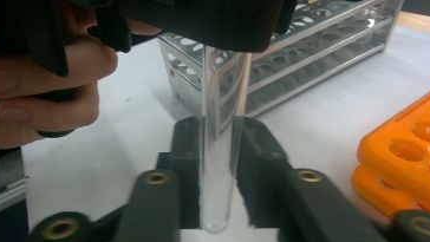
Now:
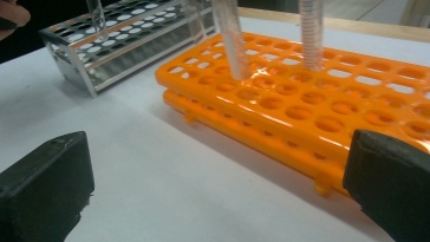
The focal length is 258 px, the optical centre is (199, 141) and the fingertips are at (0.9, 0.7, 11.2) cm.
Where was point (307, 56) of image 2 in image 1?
out of view
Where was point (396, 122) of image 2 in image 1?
out of view
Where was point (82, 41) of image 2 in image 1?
[228, 66]
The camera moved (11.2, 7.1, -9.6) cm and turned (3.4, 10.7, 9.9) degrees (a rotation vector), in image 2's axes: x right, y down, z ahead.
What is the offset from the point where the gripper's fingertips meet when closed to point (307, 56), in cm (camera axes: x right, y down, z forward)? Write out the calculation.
Same point in image 1: out of view, so can't triangulate
Depth by eye: about 21.6 cm
Right of the camera = (x - centre x) * depth / focal length = (307 - 199) * 21.6 / 258 = 9.0 cm
Down from the camera = (y - centre y) * depth / focal length = (56 - 141) * 21.6 / 258 = -7.1 cm
Offset = (right, down, depth) - fingertips = (9.0, -7.1, 21.6) - (0.9, 0.7, 11.2) = (8.1, -7.8, 10.4) cm
Between the fingers? no
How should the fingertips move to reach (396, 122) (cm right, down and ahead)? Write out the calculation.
Same point in image 1: out of view, so can't triangulate
Depth by eye: about 16.3 cm
Right of the camera: about 12.6 cm
Down from the camera: about -1.2 cm
Offset = (right, down, depth) - fingertips = (12.6, -1.2, 16.3) - (0.9, 0.7, 11.2) = (11.7, -1.9, 5.1) cm
Between the fingers? no
